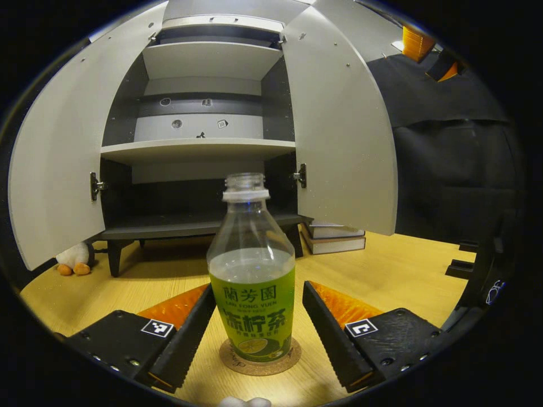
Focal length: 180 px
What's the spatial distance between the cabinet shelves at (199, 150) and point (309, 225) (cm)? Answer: 36.9
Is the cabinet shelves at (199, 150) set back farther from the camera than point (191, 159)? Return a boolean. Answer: false
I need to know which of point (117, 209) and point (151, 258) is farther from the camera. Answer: point (151, 258)
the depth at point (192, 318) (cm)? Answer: 8.0
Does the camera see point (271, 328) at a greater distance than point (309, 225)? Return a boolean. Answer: false
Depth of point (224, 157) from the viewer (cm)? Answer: 51.3
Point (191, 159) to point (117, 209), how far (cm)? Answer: 27.2
